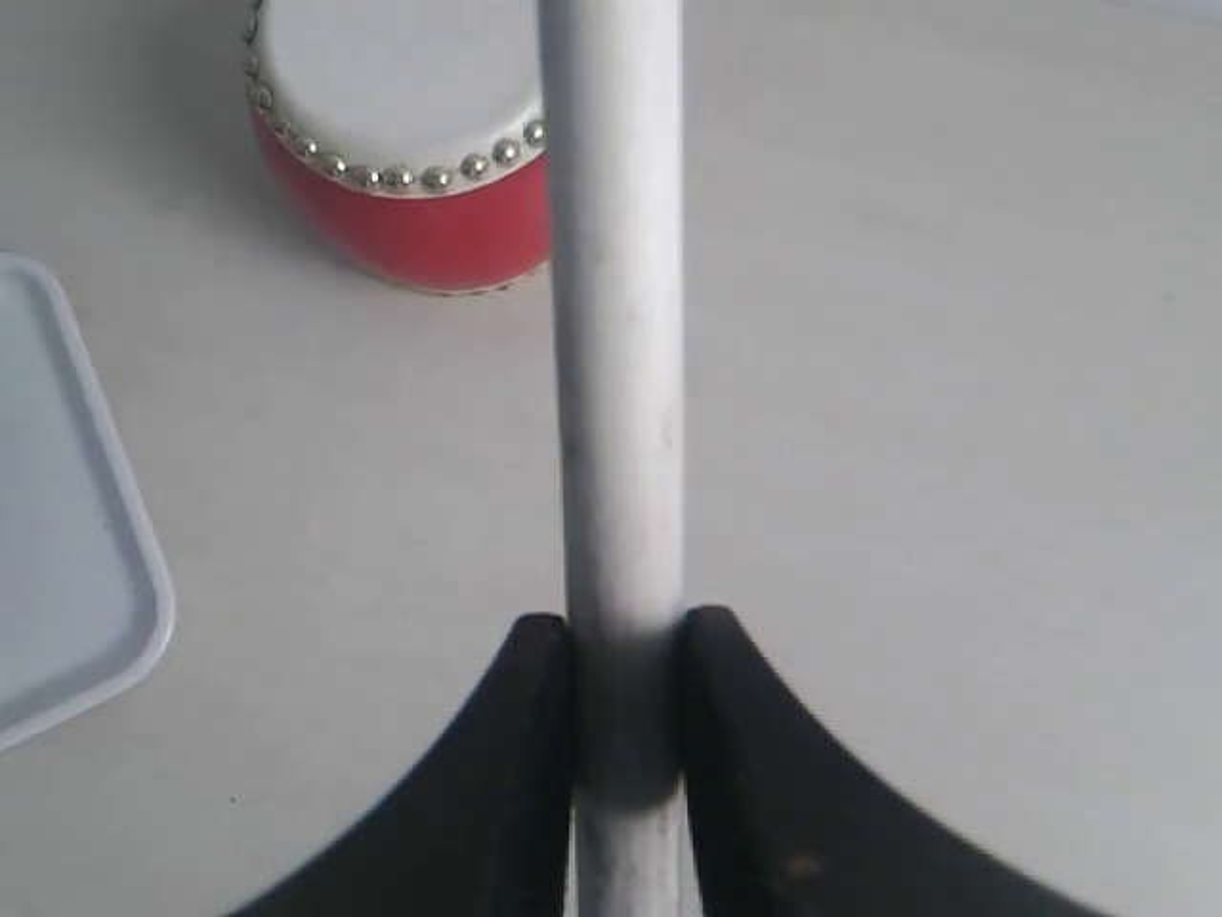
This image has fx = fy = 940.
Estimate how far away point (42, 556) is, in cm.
37.6
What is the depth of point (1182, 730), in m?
0.358
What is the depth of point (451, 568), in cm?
37.6
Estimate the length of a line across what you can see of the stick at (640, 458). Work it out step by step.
Physical size: about 1.2 cm
Opposite edges: (564, 458), (683, 458)
Apparent size = 683 - 564 = 119 px
